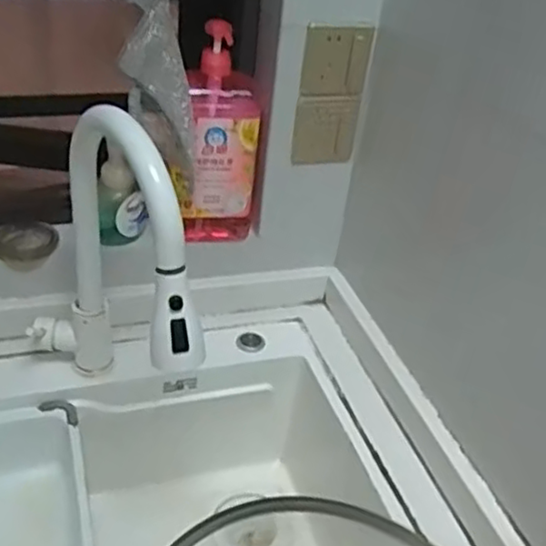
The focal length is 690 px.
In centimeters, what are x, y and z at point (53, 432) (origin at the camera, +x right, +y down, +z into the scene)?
(-27.8, 20.2, 87.3)

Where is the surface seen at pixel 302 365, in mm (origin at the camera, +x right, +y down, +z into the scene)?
(42, 129, 963)

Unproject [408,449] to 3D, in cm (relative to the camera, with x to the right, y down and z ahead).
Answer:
(16.3, 21.2, 82.9)

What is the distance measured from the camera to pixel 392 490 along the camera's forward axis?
782mm

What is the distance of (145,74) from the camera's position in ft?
2.59

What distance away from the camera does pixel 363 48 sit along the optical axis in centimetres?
85.3

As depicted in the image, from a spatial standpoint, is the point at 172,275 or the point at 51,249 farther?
the point at 51,249

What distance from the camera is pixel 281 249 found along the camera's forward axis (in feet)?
3.27

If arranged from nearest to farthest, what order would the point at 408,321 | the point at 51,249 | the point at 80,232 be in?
the point at 80,232 < the point at 51,249 < the point at 408,321

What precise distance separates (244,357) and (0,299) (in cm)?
33.1

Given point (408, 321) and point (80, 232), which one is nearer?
point (80, 232)

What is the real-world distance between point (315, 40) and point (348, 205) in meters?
0.25

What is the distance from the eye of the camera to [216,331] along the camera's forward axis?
966 mm

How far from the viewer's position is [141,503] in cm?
99.0

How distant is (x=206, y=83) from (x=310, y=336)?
37.6 centimetres

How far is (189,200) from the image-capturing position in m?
0.90

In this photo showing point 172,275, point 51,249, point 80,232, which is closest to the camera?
point 172,275

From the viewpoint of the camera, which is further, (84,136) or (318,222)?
(318,222)

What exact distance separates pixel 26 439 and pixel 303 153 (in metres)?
0.51

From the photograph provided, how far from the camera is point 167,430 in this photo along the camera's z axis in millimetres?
1004

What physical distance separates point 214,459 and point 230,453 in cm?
2.4

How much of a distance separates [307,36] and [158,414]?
557 mm

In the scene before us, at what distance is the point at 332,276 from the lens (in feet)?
3.38
